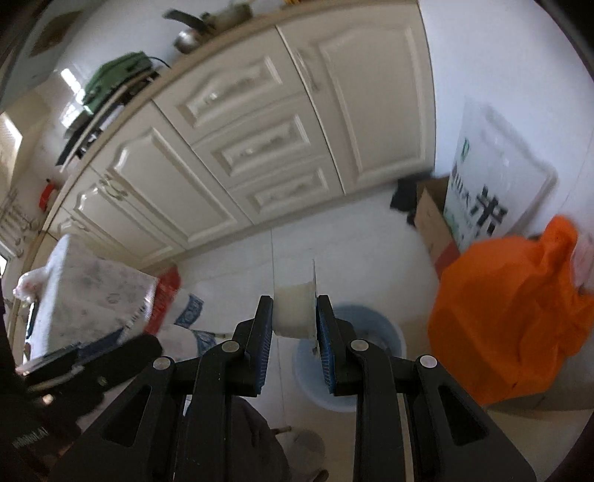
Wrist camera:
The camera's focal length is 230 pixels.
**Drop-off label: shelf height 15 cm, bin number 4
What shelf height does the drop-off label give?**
15 cm

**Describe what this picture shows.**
A gripper holds a small pale object above a light blue round container on a tiled kitchen floor, with cream cabinets behind and an orange bag on the right.

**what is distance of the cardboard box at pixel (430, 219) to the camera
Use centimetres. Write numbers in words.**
sixty centimetres

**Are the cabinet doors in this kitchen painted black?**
No, they are cream-white.

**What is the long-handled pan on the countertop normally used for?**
Cooking food.

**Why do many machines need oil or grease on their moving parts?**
It reduces friction and wear between the parts as they move.

